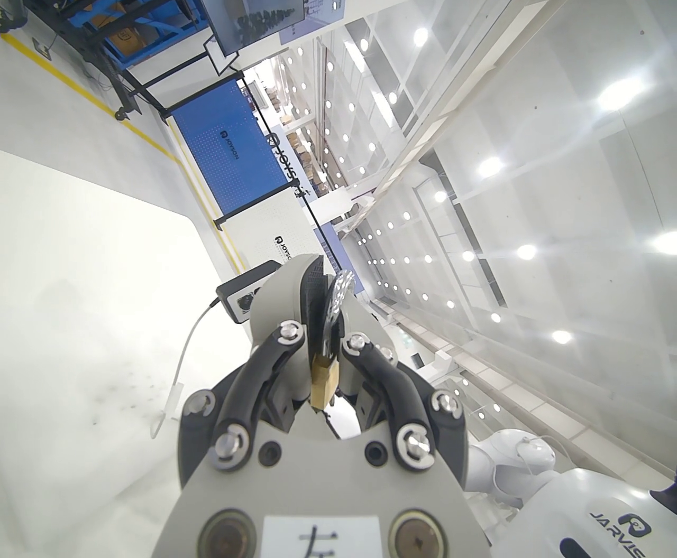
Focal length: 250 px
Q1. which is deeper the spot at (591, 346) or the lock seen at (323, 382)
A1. the spot at (591, 346)

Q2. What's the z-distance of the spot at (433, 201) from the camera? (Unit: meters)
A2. approx. 5.434 meters

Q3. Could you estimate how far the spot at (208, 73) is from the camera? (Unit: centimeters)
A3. approx. 252.1 centimeters

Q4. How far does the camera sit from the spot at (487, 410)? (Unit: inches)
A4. approx. 200.2 inches

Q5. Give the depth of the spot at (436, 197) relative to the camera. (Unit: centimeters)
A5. approx. 534.6 centimeters

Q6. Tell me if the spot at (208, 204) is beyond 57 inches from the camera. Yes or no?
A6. yes

